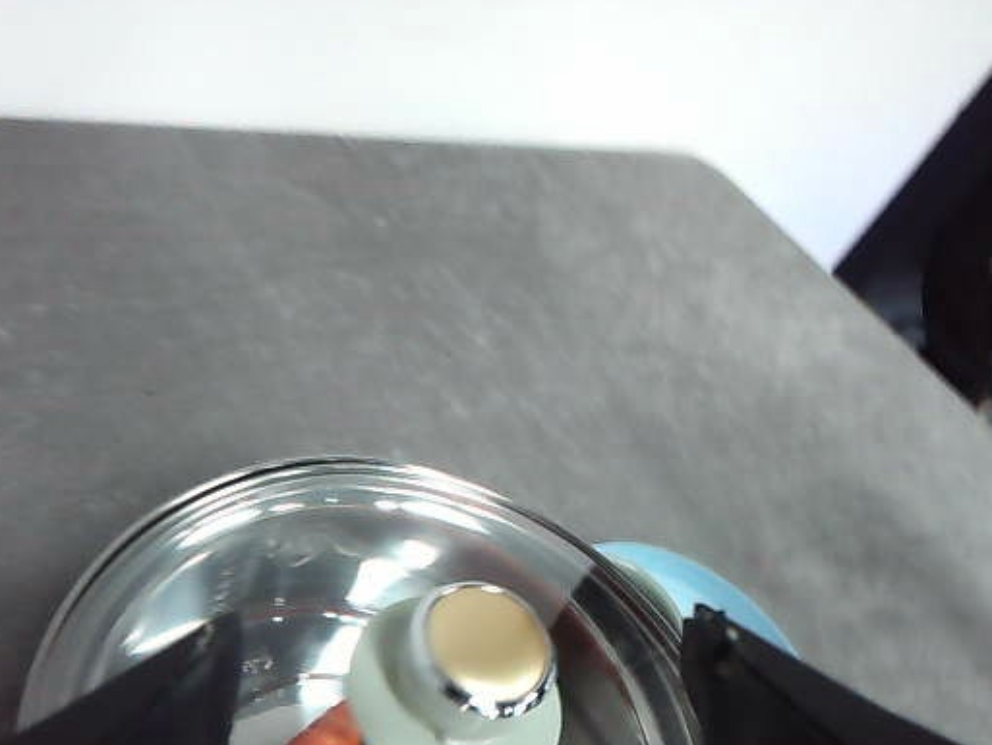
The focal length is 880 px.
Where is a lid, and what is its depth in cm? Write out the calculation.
Location: (414, 651)
Endpoints: (362, 736), (555, 660)
Span in the image = √((555 − 362)² + (736 − 660)²) = 207 px
True span ≈ 6.0 cm
Distance from the camera = focal length × true span / span in the image = 880 × 6.0 / 207 = 25.5 cm
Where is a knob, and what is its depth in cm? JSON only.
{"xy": [463, 691], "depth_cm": 24.1}
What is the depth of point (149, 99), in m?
0.689
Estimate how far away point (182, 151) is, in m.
0.700
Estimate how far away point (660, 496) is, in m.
0.641
